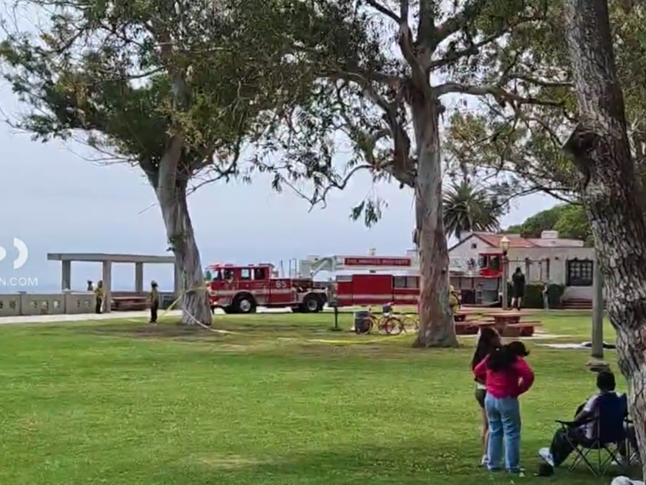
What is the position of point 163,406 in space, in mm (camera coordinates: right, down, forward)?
(-2043, 2095, 14190)

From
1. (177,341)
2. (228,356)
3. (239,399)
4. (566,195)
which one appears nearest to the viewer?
(239,399)

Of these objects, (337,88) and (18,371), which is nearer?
(18,371)

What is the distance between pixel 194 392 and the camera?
15846 millimetres

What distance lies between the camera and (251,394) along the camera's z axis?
1551 centimetres

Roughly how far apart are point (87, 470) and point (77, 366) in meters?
10.9

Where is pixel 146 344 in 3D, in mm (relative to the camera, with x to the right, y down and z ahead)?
(-4222, 2441, 26540)

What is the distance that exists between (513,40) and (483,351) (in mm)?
14949

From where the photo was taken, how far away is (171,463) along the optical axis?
9.95m

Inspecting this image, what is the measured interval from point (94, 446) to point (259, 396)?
4.59 meters

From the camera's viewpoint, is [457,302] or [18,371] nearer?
[18,371]

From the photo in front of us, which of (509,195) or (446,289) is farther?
(509,195)

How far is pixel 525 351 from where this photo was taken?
9.35 metres

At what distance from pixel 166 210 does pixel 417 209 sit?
42.9ft

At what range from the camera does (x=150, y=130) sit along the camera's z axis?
34.4 meters

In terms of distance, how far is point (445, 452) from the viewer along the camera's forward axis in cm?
1048

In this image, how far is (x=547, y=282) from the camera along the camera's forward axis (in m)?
55.5

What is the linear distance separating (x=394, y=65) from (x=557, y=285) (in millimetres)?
32987

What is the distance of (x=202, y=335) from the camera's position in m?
30.7

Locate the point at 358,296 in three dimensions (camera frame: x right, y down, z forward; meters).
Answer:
(1.56, 2.36, 47.73)

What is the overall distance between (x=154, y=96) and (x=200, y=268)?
6.15 m

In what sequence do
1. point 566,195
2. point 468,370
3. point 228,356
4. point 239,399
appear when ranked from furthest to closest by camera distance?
point 566,195
point 228,356
point 468,370
point 239,399

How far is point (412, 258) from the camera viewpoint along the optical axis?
52108mm
